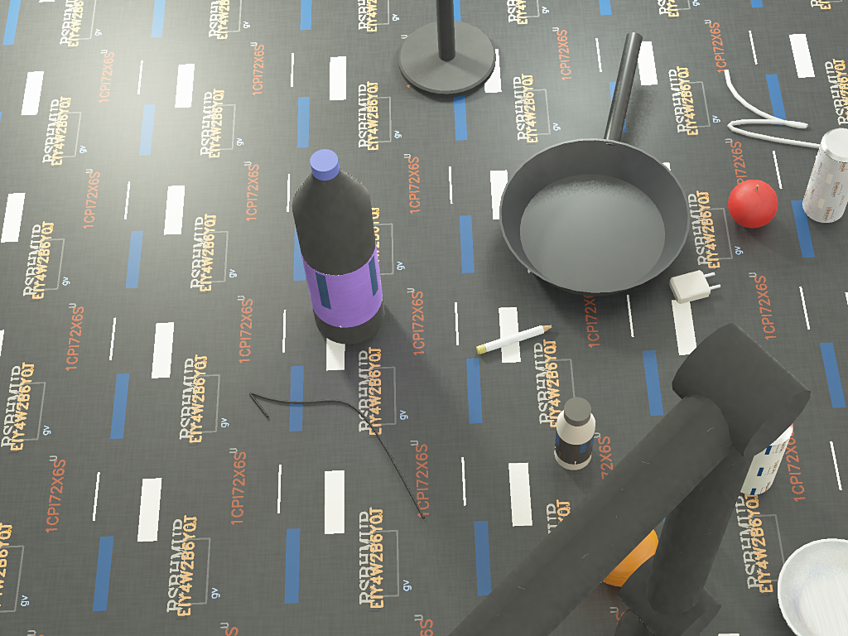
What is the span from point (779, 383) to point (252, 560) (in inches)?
30.47

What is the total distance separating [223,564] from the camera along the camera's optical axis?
5.273ft

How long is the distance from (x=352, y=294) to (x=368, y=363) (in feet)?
0.38

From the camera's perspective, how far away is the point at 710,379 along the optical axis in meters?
1.03

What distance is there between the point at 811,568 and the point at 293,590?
0.58 meters

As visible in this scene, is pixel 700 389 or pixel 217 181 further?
pixel 217 181

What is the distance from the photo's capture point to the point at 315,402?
5.609 feet

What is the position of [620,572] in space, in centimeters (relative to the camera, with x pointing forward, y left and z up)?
(152.1, -21.1, -27.3)

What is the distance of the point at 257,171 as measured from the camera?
6.239ft

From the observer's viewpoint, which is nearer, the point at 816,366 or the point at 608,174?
the point at 816,366

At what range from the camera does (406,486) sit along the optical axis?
164.5 cm

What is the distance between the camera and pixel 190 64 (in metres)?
2.01

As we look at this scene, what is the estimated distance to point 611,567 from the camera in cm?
104.4

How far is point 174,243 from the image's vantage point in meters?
1.84

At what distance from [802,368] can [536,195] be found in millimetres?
409

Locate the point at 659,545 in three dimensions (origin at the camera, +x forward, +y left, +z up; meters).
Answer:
(1.294, -0.215, -0.208)

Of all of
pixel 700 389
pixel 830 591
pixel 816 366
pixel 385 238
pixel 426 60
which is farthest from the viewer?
pixel 426 60

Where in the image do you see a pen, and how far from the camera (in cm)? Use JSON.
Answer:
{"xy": [512, 339], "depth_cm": 173.6}
